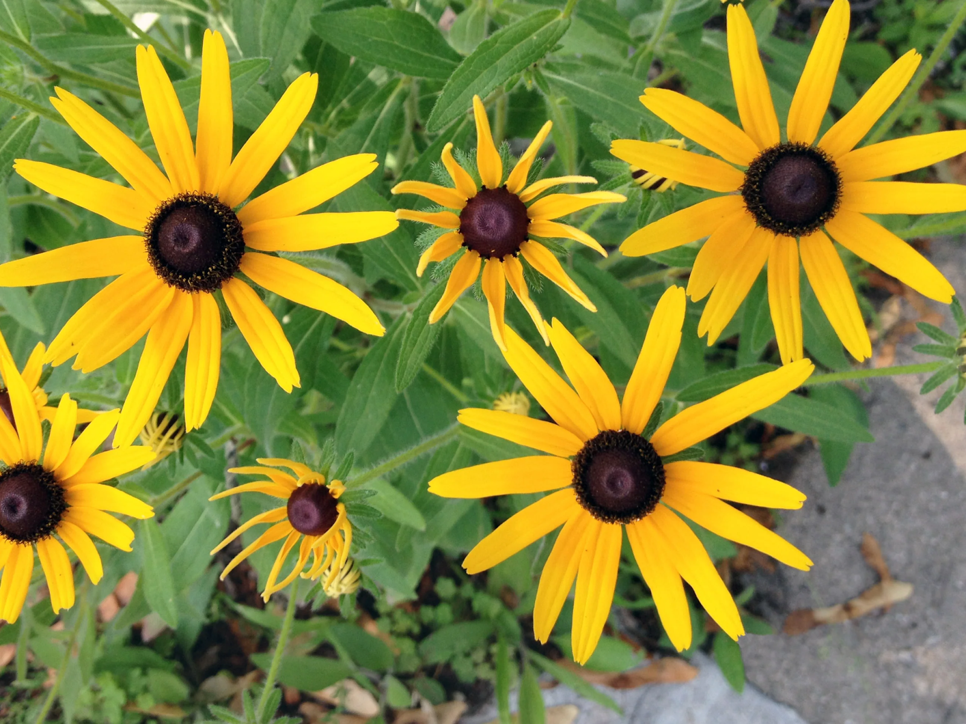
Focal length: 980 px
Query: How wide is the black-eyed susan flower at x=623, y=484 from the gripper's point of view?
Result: 70mm.
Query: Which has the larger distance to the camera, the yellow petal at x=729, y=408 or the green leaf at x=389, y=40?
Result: The green leaf.
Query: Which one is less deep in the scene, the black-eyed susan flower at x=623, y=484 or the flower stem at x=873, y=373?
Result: The black-eyed susan flower.
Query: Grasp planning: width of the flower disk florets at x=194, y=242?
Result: 18mm.
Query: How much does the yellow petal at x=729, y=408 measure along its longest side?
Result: 33mm.
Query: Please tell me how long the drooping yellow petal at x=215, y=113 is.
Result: 28mm.
